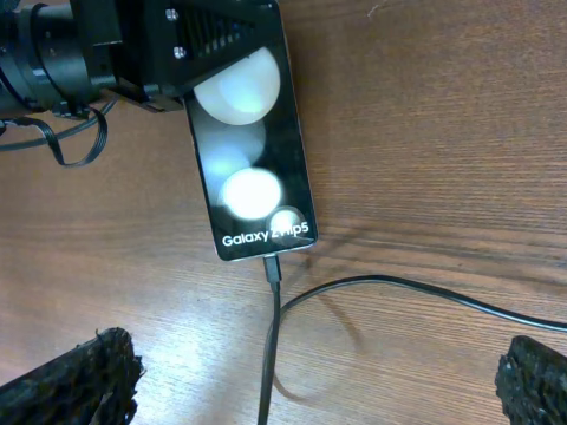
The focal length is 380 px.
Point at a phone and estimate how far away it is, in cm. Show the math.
Location: (251, 152)
Opposite edges: (234, 65), (266, 254)
Span in pixels = √((266 − 234)² + (254 − 65)²) = 192 px
Physical span ≈ 12.3 cm
Distance = focal length × physical span ÷ span in pixels = 380 × 12.3 ÷ 192 = 24.3 cm
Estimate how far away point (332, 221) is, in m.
0.268
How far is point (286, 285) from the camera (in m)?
0.292
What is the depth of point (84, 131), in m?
0.392
